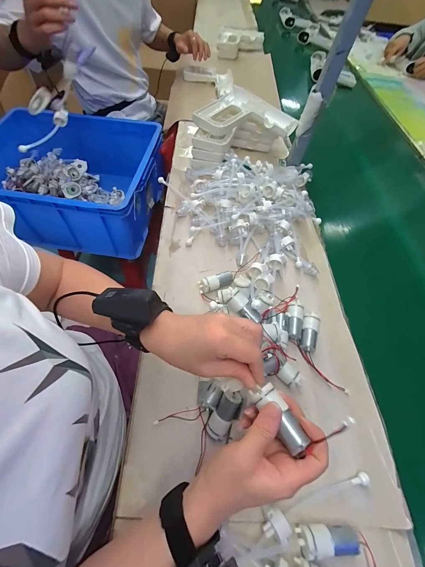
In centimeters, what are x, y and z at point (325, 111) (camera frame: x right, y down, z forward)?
(57.1, -89.2, 129.7)

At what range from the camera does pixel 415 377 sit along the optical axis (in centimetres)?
87.9

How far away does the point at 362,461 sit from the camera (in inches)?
15.28

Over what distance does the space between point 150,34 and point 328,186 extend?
1.440 m

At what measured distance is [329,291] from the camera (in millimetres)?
518

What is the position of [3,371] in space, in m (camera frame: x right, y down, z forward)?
(-0.147, 0.059, 0.185)

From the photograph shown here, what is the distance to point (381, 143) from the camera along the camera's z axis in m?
1.482

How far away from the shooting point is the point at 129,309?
0.260m

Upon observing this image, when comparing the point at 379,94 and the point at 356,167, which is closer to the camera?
the point at 379,94

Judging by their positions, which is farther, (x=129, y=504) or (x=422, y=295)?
(x=422, y=295)

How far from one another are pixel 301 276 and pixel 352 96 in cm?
119.7

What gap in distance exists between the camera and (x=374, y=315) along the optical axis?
39.29 inches

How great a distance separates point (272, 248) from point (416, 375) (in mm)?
684

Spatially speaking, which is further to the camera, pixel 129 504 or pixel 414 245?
pixel 414 245

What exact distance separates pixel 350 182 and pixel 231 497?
1990mm

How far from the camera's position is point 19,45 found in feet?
1.639

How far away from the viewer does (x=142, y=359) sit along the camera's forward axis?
16.29 inches

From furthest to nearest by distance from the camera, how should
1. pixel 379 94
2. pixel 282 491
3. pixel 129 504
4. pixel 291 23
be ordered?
pixel 291 23
pixel 379 94
pixel 129 504
pixel 282 491

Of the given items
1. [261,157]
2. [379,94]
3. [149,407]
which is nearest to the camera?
[149,407]

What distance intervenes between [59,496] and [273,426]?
181 mm

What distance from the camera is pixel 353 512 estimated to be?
0.361m

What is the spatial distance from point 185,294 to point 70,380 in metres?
0.268

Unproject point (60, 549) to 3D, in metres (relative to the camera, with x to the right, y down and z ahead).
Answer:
(-0.113, 0.192, 0.212)
